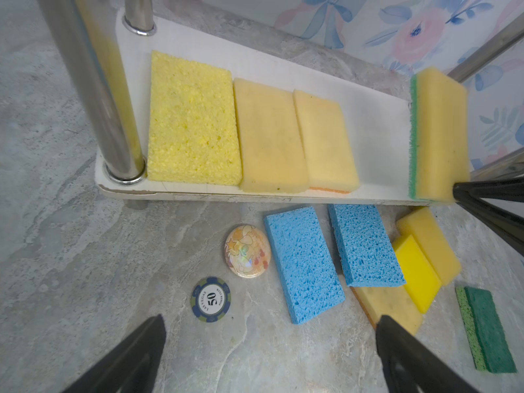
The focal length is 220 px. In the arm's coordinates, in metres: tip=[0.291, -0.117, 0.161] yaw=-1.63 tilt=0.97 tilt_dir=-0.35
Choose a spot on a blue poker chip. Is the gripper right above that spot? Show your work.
Blue poker chip: pixel (211, 299)
Where the gripper would land: (209, 321)
Error right in the image ≈ -0.001 m
Error up in the image ≈ 0.019 m
Image right, in the arm's axes = (cos(yaw), sin(yaw)) = (cos(-1.63), sin(-1.63)) = (-0.059, -0.998)
Image up, in the arm's axes = (-sin(yaw), cos(yaw)) = (0.998, -0.059)
Move = error right · image right + error up · image up = -0.001 · (-0.059, -0.998) + 0.019 · (0.998, -0.059) = (0.019, 0.000) m
Target = tip + move = (0.291, -0.117) + (0.019, 0.000) = (0.310, -0.117) m
Length of the move = √(0.019² + 0.000²) = 0.019 m
Lined up (within 0.02 m)? 0.019 < 0.02, so yes
